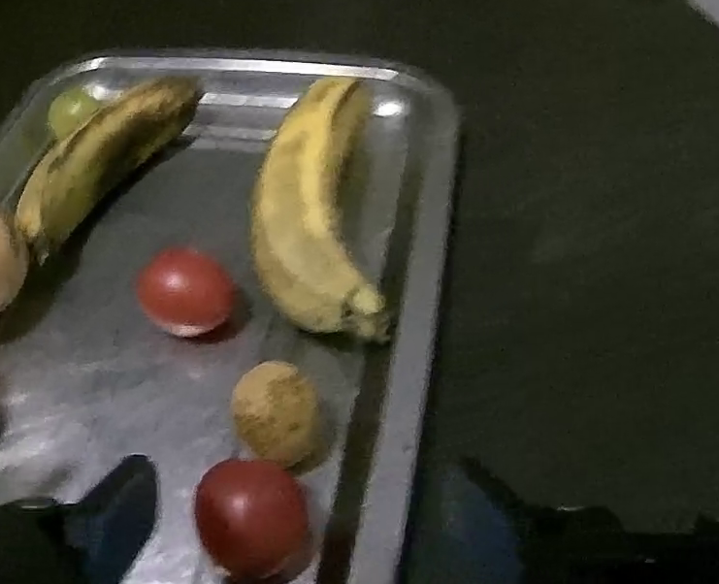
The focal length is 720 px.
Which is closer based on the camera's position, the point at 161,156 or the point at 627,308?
the point at 627,308

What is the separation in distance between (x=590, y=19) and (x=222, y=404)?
306 mm

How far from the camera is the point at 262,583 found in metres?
0.189

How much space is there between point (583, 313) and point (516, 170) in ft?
0.251

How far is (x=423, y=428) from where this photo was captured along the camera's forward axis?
22.2 cm

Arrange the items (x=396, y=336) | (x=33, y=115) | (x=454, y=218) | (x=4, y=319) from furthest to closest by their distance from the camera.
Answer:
(x=33, y=115) → (x=454, y=218) → (x=4, y=319) → (x=396, y=336)

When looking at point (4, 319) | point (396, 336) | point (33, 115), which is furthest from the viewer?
point (33, 115)

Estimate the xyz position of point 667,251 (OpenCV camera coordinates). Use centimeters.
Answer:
(12.2, -1.6, 26.9)

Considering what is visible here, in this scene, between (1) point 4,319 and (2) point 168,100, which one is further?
(2) point 168,100

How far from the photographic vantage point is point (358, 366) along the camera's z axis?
23.4 cm

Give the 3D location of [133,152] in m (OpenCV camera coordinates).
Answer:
(-0.092, -0.058, 0.284)

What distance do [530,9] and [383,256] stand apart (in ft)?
0.711

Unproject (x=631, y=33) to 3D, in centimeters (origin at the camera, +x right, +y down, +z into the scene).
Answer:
(15.7, -14.7, 37.6)

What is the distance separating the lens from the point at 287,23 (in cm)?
37.4

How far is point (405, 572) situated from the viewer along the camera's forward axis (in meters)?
0.193

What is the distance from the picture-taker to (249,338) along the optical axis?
0.798ft

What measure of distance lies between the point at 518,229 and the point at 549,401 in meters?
0.076

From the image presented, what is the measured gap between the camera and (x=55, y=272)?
0.263 meters

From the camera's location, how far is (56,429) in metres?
0.220

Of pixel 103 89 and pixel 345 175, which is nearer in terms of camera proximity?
pixel 345 175

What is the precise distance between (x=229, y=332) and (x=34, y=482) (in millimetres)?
83

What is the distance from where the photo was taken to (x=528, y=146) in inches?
12.16

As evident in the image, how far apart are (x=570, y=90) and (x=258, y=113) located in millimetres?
151
